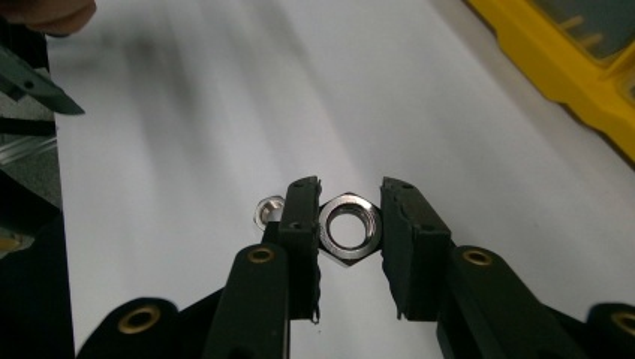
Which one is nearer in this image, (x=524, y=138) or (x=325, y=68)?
(x=524, y=138)

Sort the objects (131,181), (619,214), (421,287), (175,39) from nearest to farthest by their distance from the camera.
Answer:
(421,287), (619,214), (131,181), (175,39)

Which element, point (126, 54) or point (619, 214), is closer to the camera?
point (619, 214)

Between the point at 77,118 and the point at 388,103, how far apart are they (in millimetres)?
236

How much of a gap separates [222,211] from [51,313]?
13.2 centimetres

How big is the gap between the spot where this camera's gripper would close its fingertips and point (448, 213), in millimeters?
95

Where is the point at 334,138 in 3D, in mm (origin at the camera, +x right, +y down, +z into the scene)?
(11, -26, 210)

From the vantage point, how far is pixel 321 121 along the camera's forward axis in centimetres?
21.7

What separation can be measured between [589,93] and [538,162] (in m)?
0.042

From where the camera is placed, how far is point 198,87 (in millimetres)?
244

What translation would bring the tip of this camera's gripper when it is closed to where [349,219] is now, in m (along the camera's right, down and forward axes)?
(0.010, 0.016, 0.075)

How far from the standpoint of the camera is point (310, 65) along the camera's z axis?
0.777 ft

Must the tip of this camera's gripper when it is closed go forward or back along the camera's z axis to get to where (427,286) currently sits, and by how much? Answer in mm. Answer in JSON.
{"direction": "back", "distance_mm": 42}

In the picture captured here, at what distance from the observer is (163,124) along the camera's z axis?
235 millimetres

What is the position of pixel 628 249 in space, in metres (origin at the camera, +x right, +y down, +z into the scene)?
(0.155, 0.035, 0.161)

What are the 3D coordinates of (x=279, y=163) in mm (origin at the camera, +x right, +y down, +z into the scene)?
(-24, -10, 210)

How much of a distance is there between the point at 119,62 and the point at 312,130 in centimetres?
17.9

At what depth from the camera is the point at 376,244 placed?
9.2 centimetres

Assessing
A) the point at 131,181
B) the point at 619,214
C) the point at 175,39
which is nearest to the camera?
the point at 619,214

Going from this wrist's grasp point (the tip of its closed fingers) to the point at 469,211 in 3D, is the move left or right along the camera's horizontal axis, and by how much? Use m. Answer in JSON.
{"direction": "right", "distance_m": 0.076}

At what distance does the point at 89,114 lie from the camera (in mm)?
249

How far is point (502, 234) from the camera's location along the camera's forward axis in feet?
0.567

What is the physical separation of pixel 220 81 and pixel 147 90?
0.059 m

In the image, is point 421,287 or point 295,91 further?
point 295,91

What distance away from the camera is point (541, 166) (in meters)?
0.183

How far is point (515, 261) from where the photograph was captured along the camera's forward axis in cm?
16.7

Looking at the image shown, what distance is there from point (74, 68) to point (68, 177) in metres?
0.103
